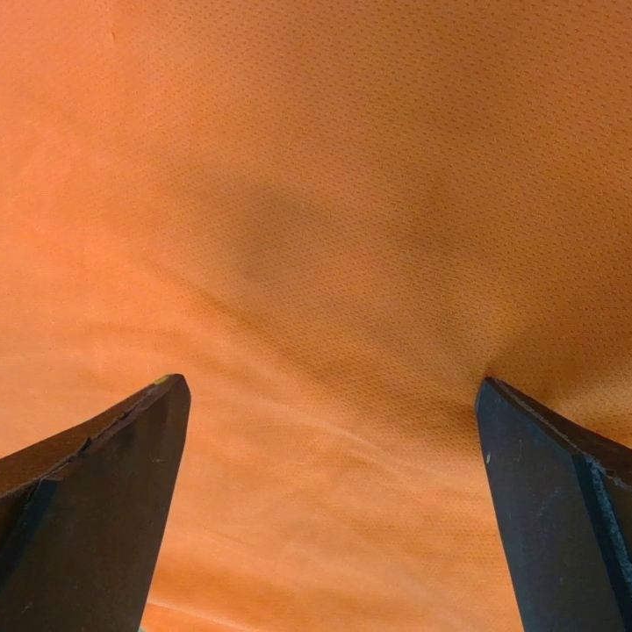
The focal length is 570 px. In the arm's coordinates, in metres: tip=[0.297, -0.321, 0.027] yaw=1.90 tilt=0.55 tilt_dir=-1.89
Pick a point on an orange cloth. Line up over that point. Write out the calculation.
Orange cloth: at (334, 204)
Where the gripper would land: (354, 368)
Error right in the picture ~ -0.008 m
Error up in the picture ~ 0.046 m
Picture right, in the arm's axes = (cos(yaw), sin(yaw)) = (cos(1.90), sin(1.90)) = (-0.323, 0.946)
Picture up, in the arm's axes = (-sin(yaw), cos(yaw)) = (-0.946, -0.323)
Move = error right * picture right + error up * picture up = -0.008 * (-0.323, 0.946) + 0.046 * (-0.946, -0.323) = (-0.041, -0.022) m
Goal = tip + move = (0.297, -0.321) + (-0.041, -0.022) = (0.256, -0.343) m
Length of the move = sqrt((-0.041)**2 + (-0.022)**2) = 0.047 m
Lined up before moving (within 0.02 m)? 0.047 >= 0.02, so no
